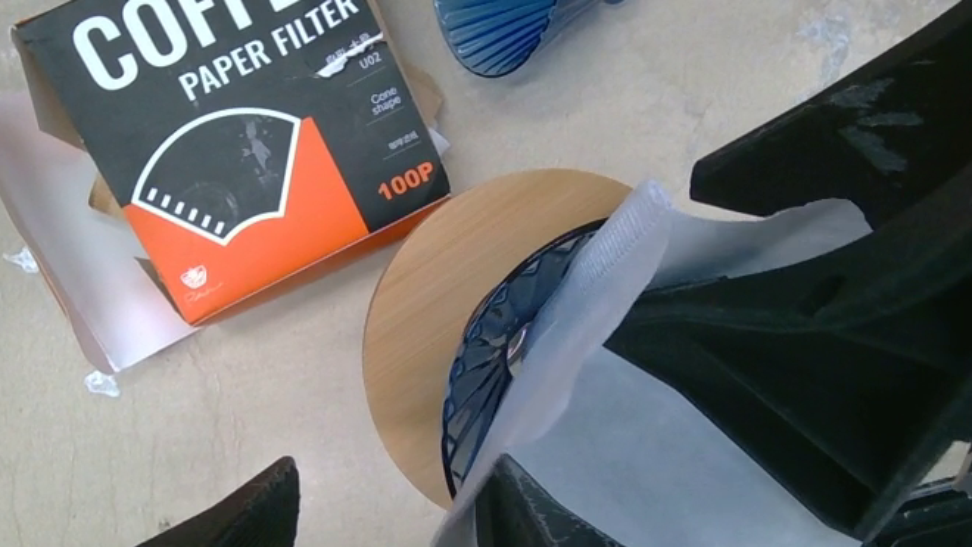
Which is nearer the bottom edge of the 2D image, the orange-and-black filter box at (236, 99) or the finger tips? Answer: the finger tips
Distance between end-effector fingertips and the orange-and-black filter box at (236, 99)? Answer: 18.8 centimeters
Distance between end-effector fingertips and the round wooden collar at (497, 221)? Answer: 8.7 centimeters
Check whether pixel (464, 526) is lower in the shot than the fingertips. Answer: yes
